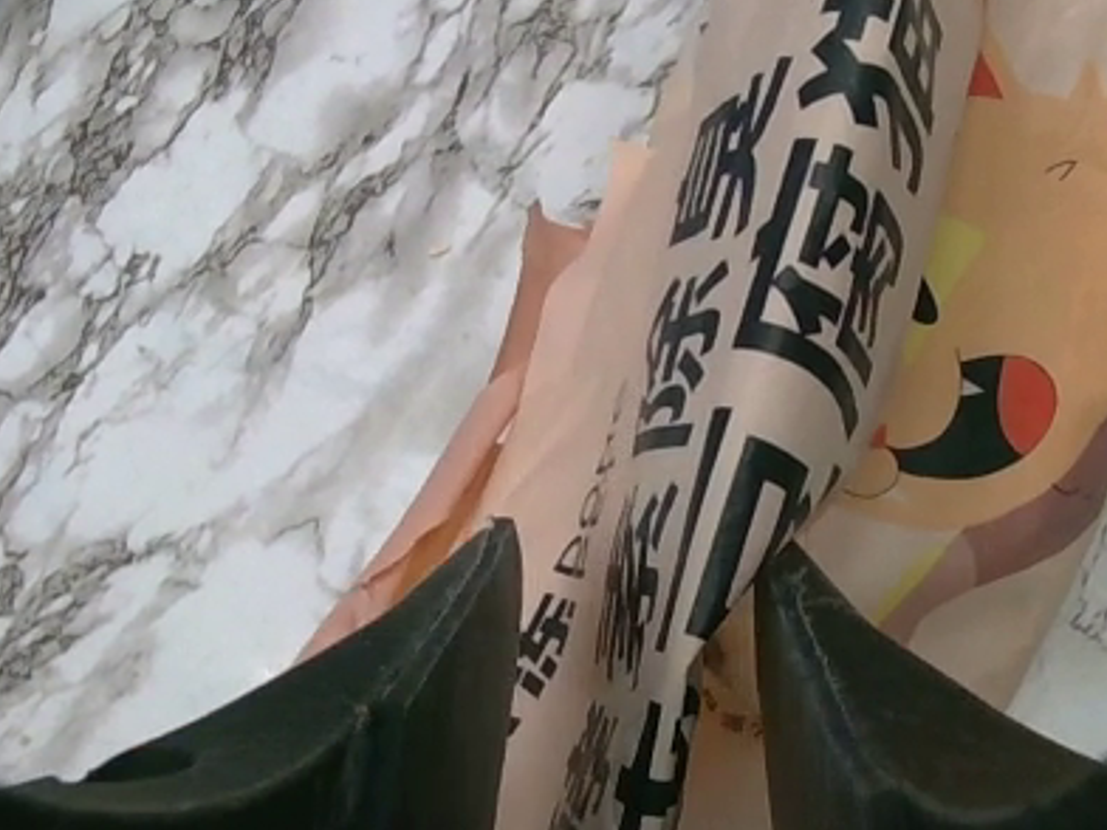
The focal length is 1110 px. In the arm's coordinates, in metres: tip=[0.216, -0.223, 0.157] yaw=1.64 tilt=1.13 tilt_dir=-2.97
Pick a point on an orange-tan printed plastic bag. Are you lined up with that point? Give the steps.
Orange-tan printed plastic bag: at (859, 320)
Spot straight below the gripper: (635, 559)
Error right in the image ≈ 0.032 m
Error up in the image ≈ 0.027 m
Image right, in the arm's axes = (cos(yaw), sin(yaw)) = (cos(1.64), sin(1.64)) = (-0.069, 0.998)
Image up, in the arm's axes = (-sin(yaw), cos(yaw)) = (-0.998, -0.069)
Move = error right · image right + error up · image up = 0.032 · (-0.069, 0.998) + 0.027 · (-0.998, -0.069) = (-0.029, 0.030) m
New position = tip + move = (0.216, -0.223) + (-0.029, 0.030) = (0.187, -0.193) m
Length of the move = √((-0.029)² + 0.030²) = 0.042 m
Lined up (within 0.02 m)? 0.042 ≥ 0.02, so no
